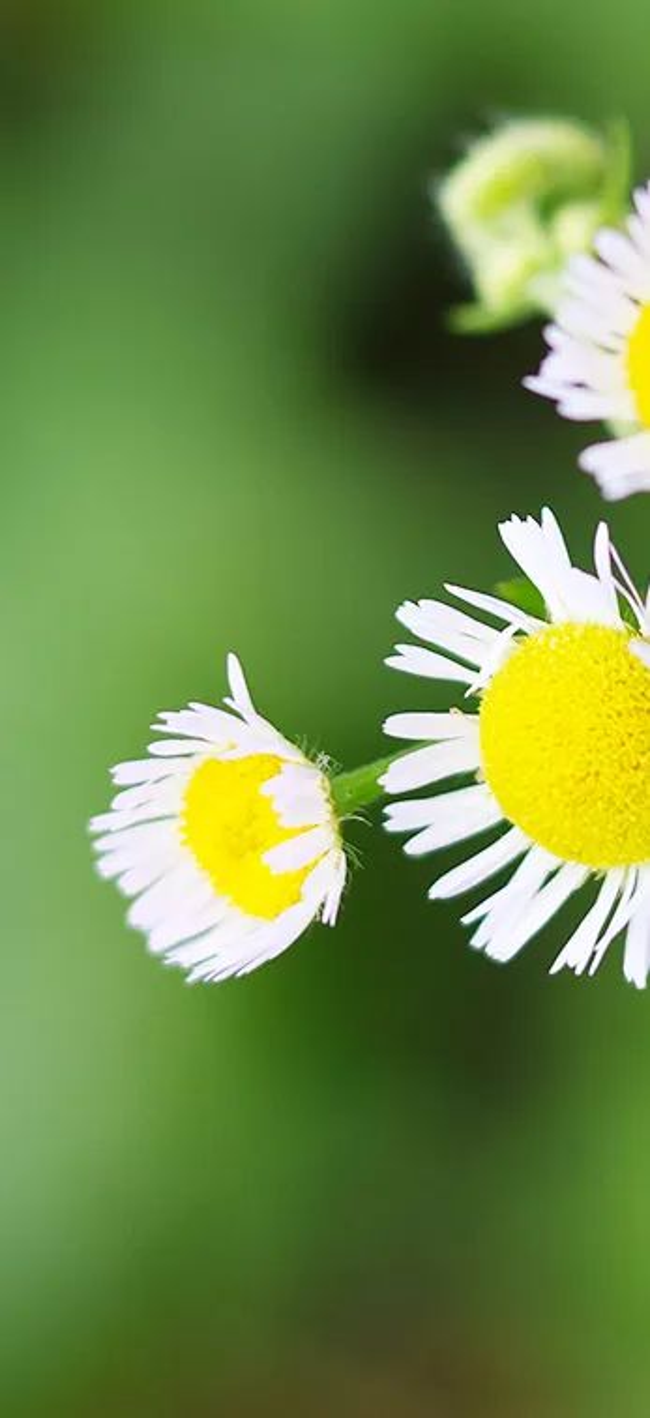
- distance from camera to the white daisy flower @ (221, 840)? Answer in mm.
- It's 127 millimeters away.
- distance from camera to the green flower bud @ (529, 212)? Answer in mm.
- It's 156 millimeters away.
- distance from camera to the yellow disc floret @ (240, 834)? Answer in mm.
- It's 127 millimeters away.
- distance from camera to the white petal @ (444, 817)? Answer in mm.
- It's 121 millimeters away.
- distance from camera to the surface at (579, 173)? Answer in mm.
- It's 155 millimeters away.
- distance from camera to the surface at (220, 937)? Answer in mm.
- It's 127 millimeters away.
